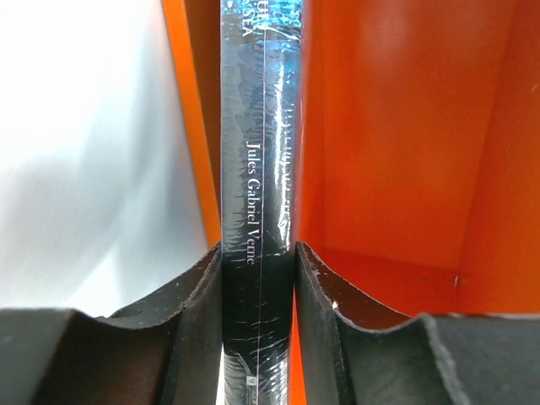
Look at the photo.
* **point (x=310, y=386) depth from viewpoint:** 10.2 cm
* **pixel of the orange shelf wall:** (x=396, y=126)
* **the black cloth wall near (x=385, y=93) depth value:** not in view
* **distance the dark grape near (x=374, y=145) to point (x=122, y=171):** not found
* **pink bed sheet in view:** false
